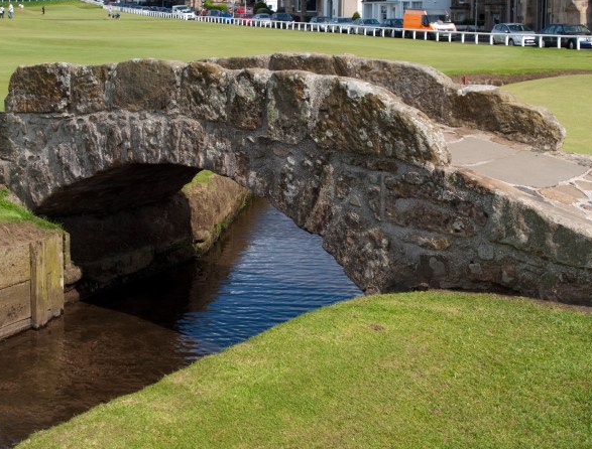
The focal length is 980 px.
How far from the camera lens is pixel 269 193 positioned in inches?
394

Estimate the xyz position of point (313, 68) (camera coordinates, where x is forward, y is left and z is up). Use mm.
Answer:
(11045, -193, 1754)

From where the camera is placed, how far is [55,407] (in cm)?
1099

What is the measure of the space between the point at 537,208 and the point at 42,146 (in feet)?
24.1

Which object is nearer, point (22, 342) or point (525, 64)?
point (22, 342)

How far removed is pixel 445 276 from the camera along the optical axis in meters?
8.38

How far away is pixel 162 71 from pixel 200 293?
5126mm

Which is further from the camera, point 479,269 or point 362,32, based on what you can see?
point 362,32

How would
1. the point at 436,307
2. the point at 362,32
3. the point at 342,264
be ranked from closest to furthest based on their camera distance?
the point at 436,307 < the point at 342,264 < the point at 362,32

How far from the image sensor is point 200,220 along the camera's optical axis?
57.9 ft

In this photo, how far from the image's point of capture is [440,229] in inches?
328

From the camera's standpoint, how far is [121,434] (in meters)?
6.21

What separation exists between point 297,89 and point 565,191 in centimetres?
269

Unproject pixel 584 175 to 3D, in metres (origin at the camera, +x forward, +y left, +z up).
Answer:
(9.20, -2.72, 0.46)

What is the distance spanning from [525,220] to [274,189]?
10.1ft

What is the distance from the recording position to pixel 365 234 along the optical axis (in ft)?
29.4

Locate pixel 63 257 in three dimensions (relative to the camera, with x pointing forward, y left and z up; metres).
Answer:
(13.79, 3.23, -0.45)

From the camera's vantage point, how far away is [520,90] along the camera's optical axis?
84.4 feet

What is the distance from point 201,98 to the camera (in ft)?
34.1

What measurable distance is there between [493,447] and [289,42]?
44473 mm

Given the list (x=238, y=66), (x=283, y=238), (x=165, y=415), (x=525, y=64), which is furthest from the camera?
(x=525, y=64)

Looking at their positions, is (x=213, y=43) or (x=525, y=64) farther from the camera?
(x=213, y=43)

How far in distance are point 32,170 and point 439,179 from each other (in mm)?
6787
